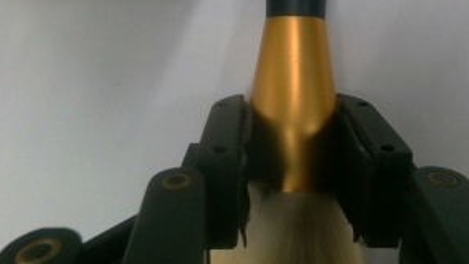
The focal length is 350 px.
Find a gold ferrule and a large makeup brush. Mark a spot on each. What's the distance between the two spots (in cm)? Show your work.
Gold ferrule: at (292, 92), depth ≈ 8.0 cm
Large makeup brush: at (300, 258), depth ≈ 7.8 cm
Offset across the image ≈ 3.7 cm
Depth offset = 8.0 - 7.8 = 0.2 cm
Distance = √(offset across the image² + depth offset²) = √(3.7² + 0.2²) = 3.7 cm
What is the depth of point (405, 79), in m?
0.107
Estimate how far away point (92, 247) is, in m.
0.061
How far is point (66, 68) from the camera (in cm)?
12.0
